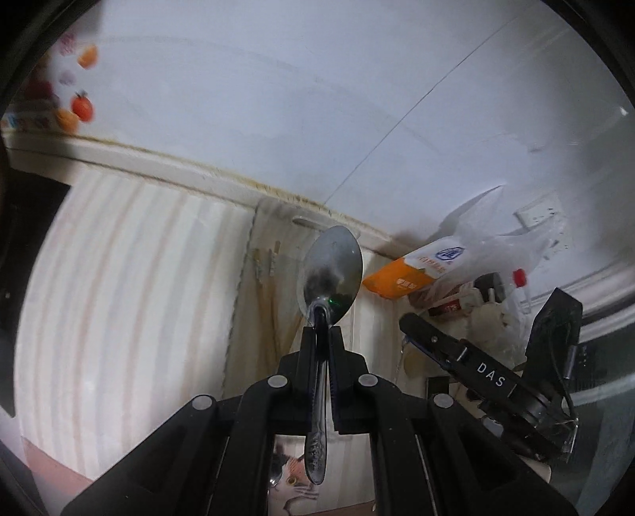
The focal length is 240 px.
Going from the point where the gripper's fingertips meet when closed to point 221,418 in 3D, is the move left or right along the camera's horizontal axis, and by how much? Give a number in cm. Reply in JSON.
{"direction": "left", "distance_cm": 3.0}

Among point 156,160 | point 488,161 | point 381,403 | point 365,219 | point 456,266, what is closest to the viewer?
point 381,403

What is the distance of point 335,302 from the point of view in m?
0.139

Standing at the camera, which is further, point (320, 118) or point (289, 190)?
point (289, 190)

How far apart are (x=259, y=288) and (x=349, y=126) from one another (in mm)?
239

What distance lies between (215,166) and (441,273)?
1.271ft

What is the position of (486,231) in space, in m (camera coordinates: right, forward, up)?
(0.291, 0.347, 0.066)

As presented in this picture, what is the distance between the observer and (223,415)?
62 millimetres

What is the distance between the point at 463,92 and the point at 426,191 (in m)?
0.166

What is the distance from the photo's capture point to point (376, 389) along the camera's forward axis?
7.1 centimetres

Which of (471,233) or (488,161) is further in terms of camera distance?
(471,233)

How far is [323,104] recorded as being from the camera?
0.214 meters

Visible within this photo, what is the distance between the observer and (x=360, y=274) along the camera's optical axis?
14.5cm

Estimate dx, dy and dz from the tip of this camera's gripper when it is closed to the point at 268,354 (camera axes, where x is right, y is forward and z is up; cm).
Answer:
(-6.8, 17.7, -8.0)

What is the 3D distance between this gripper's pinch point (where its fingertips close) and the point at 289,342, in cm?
21.0

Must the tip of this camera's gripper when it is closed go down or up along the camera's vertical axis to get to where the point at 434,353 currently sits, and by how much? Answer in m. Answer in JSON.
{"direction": "down", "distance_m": 0.028}

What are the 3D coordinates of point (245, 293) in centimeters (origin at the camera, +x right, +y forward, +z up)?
(-10.1, 32.0, -3.3)

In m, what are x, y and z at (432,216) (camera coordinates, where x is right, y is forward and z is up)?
(0.188, 0.365, 0.087)

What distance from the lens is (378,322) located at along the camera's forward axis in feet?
1.322

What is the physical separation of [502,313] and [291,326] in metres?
0.330

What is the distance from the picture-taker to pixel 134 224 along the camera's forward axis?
0.894ft

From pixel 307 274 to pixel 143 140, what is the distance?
1.110 ft

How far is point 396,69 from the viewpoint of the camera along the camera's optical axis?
6.33 inches

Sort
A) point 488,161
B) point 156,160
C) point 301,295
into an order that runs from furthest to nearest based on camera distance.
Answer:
point 156,160 → point 488,161 → point 301,295

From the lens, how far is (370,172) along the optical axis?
0.994 ft

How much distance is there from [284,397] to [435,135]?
28.5 cm

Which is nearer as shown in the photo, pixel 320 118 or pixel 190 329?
pixel 320 118
